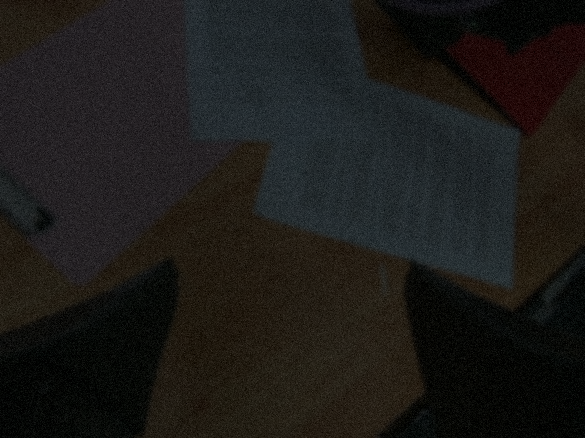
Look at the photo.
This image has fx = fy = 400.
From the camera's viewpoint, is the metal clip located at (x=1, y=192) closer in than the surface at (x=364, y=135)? Yep.
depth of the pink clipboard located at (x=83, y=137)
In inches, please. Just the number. 15.0
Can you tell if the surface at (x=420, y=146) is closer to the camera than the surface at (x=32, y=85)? Nope.
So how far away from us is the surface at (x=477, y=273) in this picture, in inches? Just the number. 16.8
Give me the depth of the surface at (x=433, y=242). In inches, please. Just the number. 16.8
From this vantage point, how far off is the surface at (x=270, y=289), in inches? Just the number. 14.7
